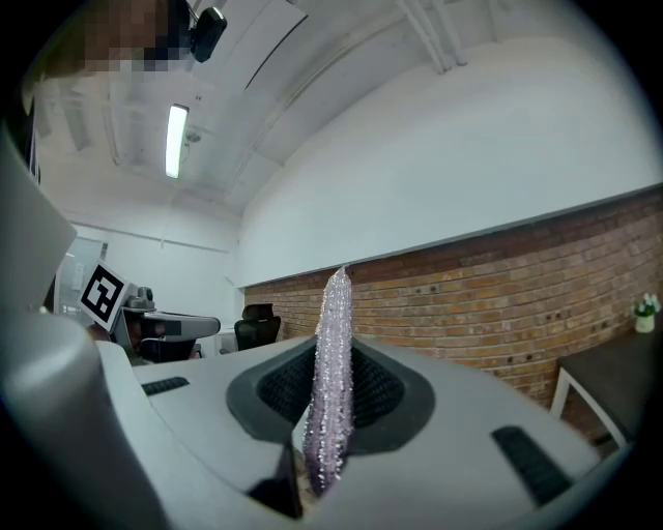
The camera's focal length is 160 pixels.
- Tell me whether the scrubber at column 327, row 378 is closer to the camera than pixel column 303, row 116. (yes/no)
- yes
- Pixel column 368, row 326 — depth?
- 986mm
- Can you tell how far pixel column 211, row 313 is from the camera?
- 2301mm
- For this image, determine the depth of pixel column 305, row 290.
- 1490mm
- Is pixel column 447, row 174 at less than 1000mm from the camera? (yes/no)
- yes
- Can you tell me which is farther away, pixel column 401, row 172 or pixel column 257, row 237?
- pixel column 257, row 237
- What's the straight distance from the scrubber at column 327, row 378 over to pixel column 447, row 174?
- 966mm
